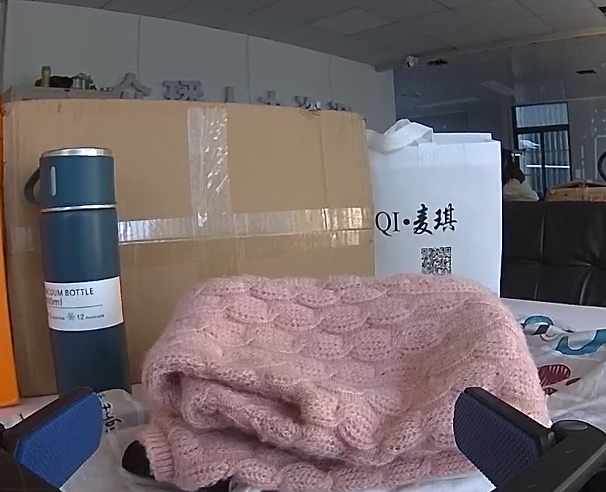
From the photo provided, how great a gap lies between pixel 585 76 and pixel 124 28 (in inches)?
186.63

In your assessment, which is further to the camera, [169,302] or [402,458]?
[169,302]

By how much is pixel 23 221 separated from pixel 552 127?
6315mm

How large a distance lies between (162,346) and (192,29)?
469.9 cm

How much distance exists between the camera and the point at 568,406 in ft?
1.141

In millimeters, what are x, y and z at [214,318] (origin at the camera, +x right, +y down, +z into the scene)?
(-49, 40, 299)

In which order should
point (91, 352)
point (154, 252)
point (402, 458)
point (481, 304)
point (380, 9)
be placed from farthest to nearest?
1. point (380, 9)
2. point (154, 252)
3. point (91, 352)
4. point (481, 304)
5. point (402, 458)

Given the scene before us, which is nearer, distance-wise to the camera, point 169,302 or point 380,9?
point 169,302

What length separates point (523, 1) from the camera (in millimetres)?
3955

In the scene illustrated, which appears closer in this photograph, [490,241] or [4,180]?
[4,180]

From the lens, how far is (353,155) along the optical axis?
63.8 cm

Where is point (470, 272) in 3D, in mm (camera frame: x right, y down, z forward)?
(239, 36, 754)

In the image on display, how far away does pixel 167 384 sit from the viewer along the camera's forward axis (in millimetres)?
265

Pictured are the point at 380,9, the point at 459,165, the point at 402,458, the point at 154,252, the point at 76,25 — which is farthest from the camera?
the point at 380,9

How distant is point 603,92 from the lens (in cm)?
527.0

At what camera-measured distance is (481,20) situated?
445.1 cm

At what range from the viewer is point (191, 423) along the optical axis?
250mm

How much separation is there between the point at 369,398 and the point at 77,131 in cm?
36.9

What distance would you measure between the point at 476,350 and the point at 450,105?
6.187 m

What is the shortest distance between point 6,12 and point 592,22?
194.37 inches

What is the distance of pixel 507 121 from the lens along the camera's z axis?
19.413 feet

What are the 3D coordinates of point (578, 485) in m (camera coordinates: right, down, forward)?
(0.043, 0.036, 0.070)

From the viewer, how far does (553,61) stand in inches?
202.64
